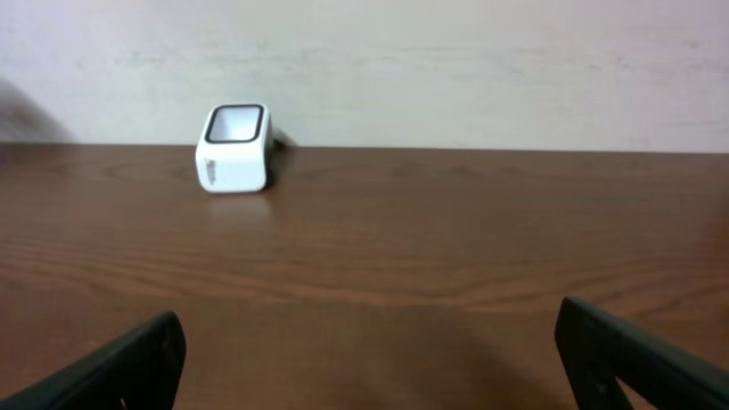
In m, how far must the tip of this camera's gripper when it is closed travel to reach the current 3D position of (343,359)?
0.20

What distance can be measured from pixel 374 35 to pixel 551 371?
0.45m

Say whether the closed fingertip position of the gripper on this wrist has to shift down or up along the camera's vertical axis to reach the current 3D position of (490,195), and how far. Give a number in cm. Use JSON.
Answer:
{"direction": "up", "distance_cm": 4.5}

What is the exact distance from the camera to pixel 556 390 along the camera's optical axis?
253 millimetres

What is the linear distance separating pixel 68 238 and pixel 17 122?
1.302ft

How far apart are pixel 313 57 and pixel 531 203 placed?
361 millimetres

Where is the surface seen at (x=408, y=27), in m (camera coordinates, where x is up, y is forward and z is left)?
(0.242, 0.508, -0.065)

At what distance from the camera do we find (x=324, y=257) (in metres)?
0.38

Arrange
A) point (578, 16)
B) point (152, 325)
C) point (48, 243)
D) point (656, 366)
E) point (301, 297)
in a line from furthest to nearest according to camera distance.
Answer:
point (578, 16) > point (48, 243) > point (301, 297) > point (152, 325) > point (656, 366)

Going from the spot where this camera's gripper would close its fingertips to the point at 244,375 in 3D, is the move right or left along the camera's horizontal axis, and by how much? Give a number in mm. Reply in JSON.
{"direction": "left", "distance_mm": 84}

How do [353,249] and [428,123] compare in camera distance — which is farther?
[428,123]

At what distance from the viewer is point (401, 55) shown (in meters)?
0.53

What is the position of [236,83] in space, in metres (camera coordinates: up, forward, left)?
(0.184, 0.569, 0.192)

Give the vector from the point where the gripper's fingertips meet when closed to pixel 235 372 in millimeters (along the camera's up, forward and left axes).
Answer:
(-89, 173, 91)

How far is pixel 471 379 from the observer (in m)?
0.26

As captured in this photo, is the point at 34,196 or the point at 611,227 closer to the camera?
the point at 611,227

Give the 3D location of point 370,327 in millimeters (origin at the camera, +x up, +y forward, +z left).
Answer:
(-101, 301, -8)

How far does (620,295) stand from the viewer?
0.33 m

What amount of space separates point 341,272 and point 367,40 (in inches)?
13.39

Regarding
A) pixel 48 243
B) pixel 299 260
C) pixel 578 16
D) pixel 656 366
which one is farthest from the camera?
pixel 578 16

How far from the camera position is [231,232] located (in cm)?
41.5

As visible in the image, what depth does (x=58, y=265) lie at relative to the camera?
0.37 metres

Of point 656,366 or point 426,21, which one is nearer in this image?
point 656,366

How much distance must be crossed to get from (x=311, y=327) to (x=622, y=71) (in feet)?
1.78

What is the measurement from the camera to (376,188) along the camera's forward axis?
0.50 meters

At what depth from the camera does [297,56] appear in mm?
540

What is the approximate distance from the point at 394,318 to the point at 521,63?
413 millimetres
